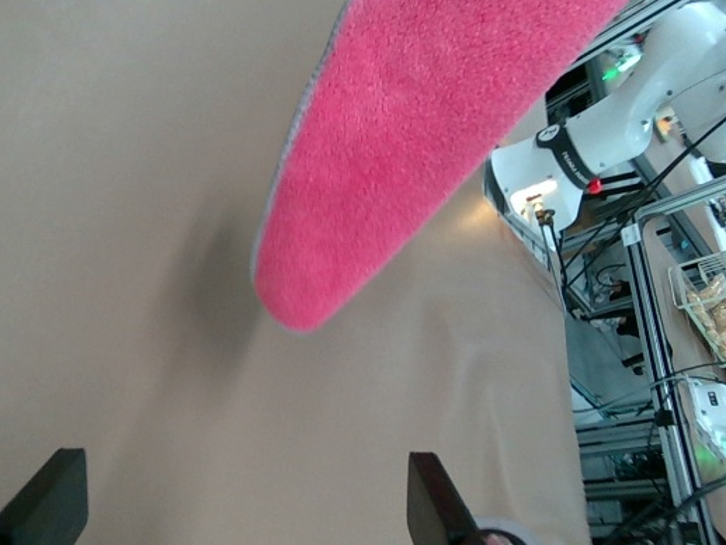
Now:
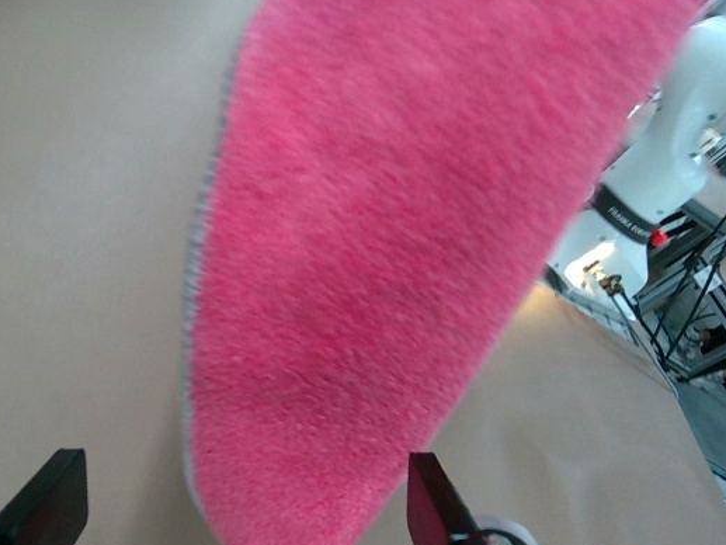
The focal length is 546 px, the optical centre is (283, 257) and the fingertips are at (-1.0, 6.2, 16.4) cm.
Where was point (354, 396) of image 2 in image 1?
[368, 210]
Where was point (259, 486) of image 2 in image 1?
[300, 255]
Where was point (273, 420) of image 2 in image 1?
[320, 216]
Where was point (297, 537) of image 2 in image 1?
[311, 292]
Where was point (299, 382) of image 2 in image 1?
[341, 197]
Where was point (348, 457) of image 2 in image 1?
[354, 246]
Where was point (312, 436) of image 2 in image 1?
[338, 229]
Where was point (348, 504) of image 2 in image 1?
[345, 277]
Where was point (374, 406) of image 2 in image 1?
[376, 218]
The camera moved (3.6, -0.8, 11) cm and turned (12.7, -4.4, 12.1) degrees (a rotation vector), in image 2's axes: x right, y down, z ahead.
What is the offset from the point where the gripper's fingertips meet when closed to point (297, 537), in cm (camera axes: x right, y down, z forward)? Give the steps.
In image 1: (311, 292)
Lens distortion: small
Corrected for the turn = (311, 292) rotated by (-12.7, 4.4, -12.1) degrees = (375, 406)
Parallax in y = 406 − 537 = -131 px
Pixels from centre = 406 − 257 = 149 px
Depth = (focal length × move down − pixels from centre × move ahead) ÷ parallax = (546 × (-0.8) − 149 × 11) ÷ (-131) = (-436.8 − 1639) ÷ (-131) = -2075.8 ÷ (-131) = 15.8 cm
Right of the camera = (x − centre x) × depth ÷ focal length = (297 − 283) × 15.8 ÷ 546 = 0.4 cm
Down from the camera = (y − centre y) × depth ÷ focal length = (537 − 257) × 15.8 ÷ 546 = 8.1 cm
Offset = (right, down, depth) − fingertips = (0.4, 8.1, 15.8) − (-1.0, 6.2, 16.4) = (1.4, 1.9, -0.6) cm
Between the fingers? no
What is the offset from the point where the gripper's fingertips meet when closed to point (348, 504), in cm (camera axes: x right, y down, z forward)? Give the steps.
In image 1: (345, 277)
Lens distortion: small
Corrected for the turn = (345, 277) rotated by (-12.7, 4.4, -12.1) degrees = (406, 383)
Parallax in y = 383 − 504 = -121 px
Pixels from centre = 383 − 257 = 126 px
Depth = (focal length × move down − pixels from centre × move ahead) ÷ parallax = (546 × (-0.8) − 126 × 11) ÷ (-121) = (-436.8 − 1386) ÷ (-121) = -1822.8 ÷ (-121) = 15.1 cm
Right of the camera = (x − centre x) × depth ÷ focal length = (348 − 283) × 15.1 ÷ 546 = 1.8 cm
Down from the camera = (y − centre y) × depth ÷ focal length = (504 − 257) × 15.1 ÷ 546 = 6.8 cm
Offset = (right, down, depth) − fingertips = (1.8, 6.8, 15.1) − (-1.0, 6.2, 16.4) = (2.8, 0.6, -1.3) cm
Between the fingers? maybe
